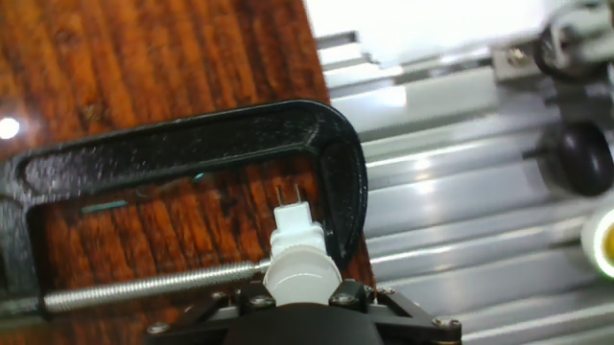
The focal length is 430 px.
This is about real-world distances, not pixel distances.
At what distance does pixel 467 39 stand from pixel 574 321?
25.7 cm

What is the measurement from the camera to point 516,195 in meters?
0.362

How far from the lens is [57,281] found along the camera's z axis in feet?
1.139

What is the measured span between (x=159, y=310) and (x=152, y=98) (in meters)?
0.170

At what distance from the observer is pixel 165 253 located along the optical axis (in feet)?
1.148

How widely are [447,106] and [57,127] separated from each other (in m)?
0.309

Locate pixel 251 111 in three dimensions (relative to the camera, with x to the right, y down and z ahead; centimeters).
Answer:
(-4.5, -4.4, 33.4)

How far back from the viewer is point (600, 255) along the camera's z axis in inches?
13.30

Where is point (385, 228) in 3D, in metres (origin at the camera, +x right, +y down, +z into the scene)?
(0.062, 0.050, 0.359)

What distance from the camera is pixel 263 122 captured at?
0.336 m

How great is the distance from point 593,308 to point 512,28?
0.248 m

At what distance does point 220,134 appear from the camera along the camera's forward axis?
33.5 centimetres

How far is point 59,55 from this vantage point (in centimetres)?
33.3

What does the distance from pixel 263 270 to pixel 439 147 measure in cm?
17.3

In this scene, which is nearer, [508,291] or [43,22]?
[43,22]

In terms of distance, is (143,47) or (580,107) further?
(580,107)

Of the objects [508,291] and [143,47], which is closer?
[143,47]

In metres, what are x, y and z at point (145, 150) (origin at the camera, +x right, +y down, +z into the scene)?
(-0.126, -0.014, 0.334)

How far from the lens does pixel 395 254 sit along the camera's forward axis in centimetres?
36.1

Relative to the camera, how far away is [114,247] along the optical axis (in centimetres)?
34.8

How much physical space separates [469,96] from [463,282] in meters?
0.155
